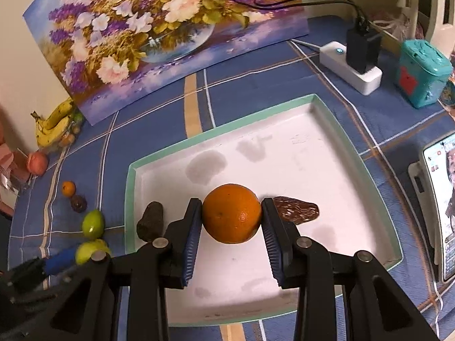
**Question:** In the camera view, which way is the orange near (231, 208) from the dark wrinkled fruit near (150, 225): left or right?
**Answer:** Right.

**Question:** I need the white tray near (293, 149) at the dark wrinkled fruit near (150, 225). Do I move it left or right in the picture?
**Answer:** Left.

**Question:** Thinking about the white tray near (293, 149), would the orange near (231, 208) need to go farther away from the camera or closer to the camera to end up in the same spot?
**Answer:** Farther.

**Question:** Given the dark wrinkled fruit near (150, 225), is the white tray near (293, 149) down or up from it in the picture?
**Answer:** Up.

